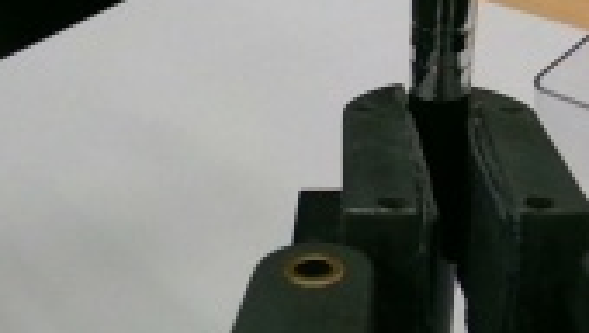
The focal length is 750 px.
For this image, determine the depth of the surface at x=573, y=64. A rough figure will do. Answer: 26 cm
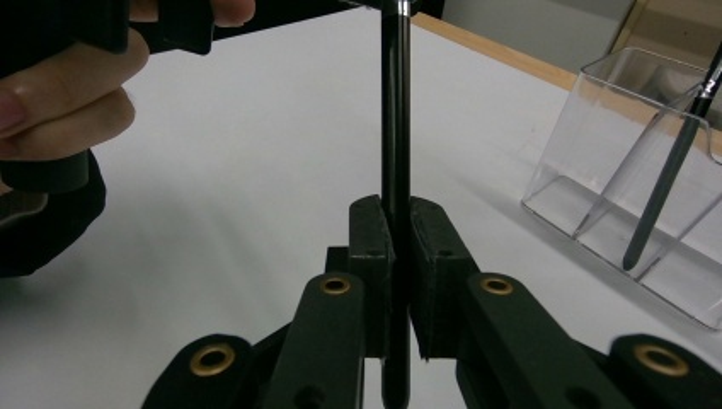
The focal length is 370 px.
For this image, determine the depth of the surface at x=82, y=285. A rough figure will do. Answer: 21 cm
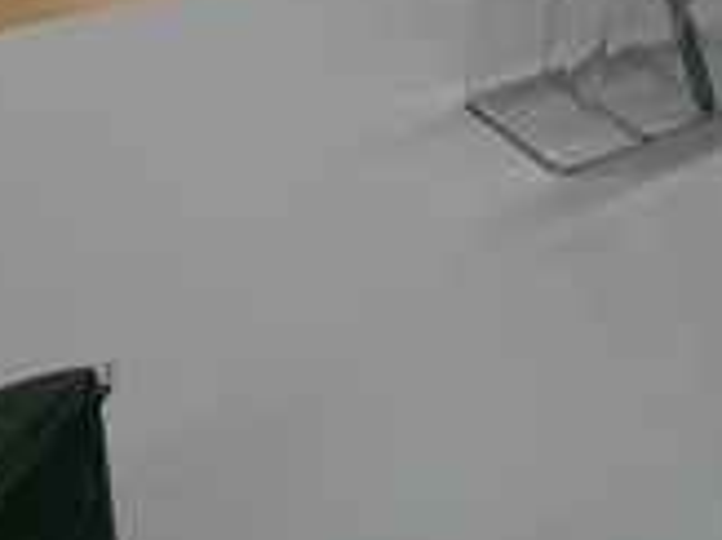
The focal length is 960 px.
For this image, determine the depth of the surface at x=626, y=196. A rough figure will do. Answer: 32 cm
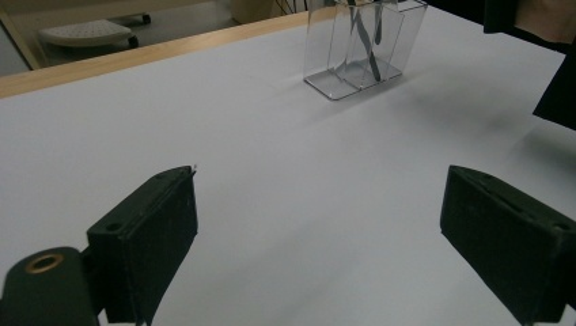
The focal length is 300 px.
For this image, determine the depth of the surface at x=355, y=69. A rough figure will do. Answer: 32 cm
